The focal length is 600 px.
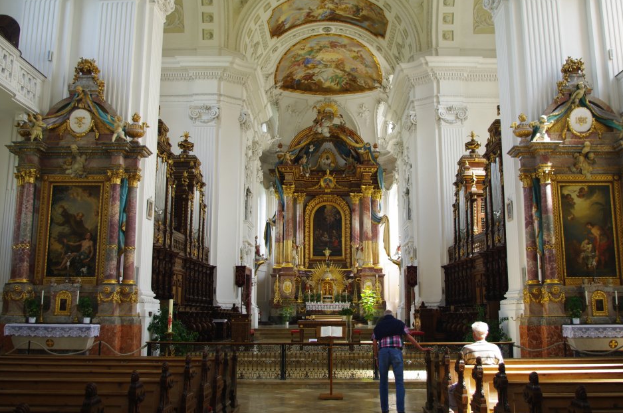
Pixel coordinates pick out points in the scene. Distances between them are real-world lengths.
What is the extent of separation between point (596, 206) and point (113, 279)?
27.4 ft

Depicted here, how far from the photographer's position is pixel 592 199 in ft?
34.1

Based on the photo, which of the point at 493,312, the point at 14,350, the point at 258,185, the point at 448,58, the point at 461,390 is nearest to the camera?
the point at 461,390

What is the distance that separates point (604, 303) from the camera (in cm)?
986

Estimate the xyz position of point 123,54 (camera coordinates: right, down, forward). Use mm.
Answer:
(-3556, -2884, 11400)

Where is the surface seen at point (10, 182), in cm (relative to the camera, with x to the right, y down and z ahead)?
(-550, -43, 1105)

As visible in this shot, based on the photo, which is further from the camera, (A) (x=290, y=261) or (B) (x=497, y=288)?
(A) (x=290, y=261)

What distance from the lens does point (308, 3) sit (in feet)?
75.3

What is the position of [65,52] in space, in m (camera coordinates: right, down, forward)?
(-4.64, -2.92, 11.39)

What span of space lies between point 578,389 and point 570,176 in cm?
764

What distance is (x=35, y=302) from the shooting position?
32.2 ft

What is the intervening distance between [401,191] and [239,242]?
7.26 meters

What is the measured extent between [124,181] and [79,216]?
37.9 inches

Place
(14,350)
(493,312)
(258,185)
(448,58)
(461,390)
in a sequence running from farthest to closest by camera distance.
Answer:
1. (258,185)
2. (448,58)
3. (493,312)
4. (14,350)
5. (461,390)

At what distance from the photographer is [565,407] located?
428 cm

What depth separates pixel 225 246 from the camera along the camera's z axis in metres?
19.1

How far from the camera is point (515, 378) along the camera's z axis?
209 inches

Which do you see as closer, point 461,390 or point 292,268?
point 461,390

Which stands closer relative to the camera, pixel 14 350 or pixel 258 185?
pixel 14 350

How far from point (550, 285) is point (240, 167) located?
1206 cm

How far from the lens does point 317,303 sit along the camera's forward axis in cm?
2682

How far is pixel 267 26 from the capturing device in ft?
75.3

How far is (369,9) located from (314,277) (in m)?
12.4
